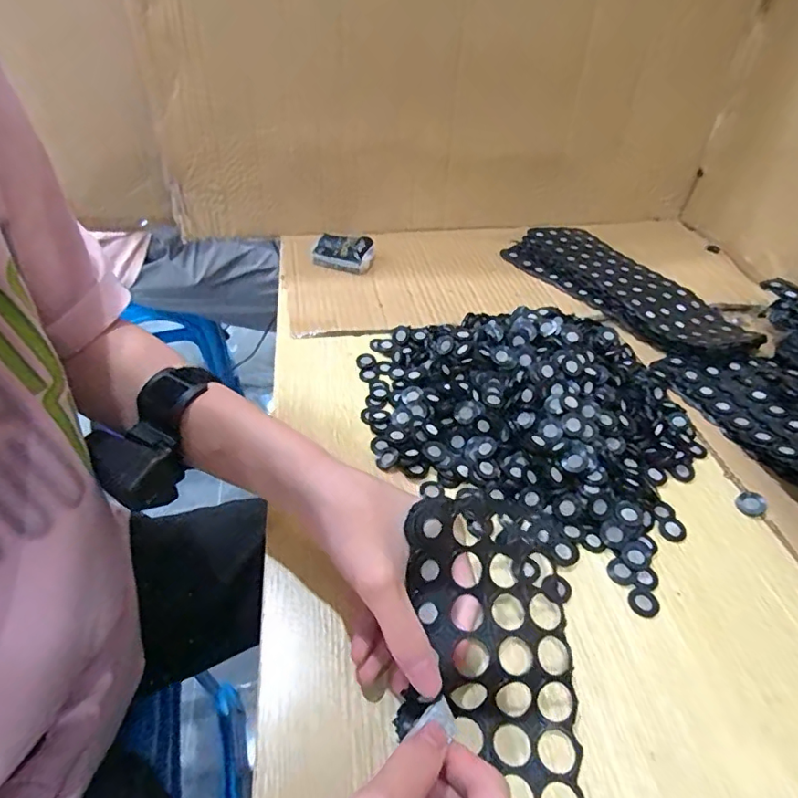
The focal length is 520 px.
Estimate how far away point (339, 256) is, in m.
0.61
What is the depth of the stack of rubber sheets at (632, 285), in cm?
61.5
